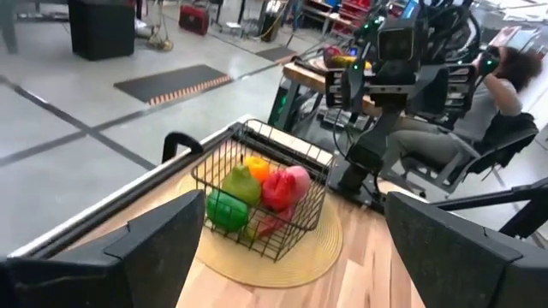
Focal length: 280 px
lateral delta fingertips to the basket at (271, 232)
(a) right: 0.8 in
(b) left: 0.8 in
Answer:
b
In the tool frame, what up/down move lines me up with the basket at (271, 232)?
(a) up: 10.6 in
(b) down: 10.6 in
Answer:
b
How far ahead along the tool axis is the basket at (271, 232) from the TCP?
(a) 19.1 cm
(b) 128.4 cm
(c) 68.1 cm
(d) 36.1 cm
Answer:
d
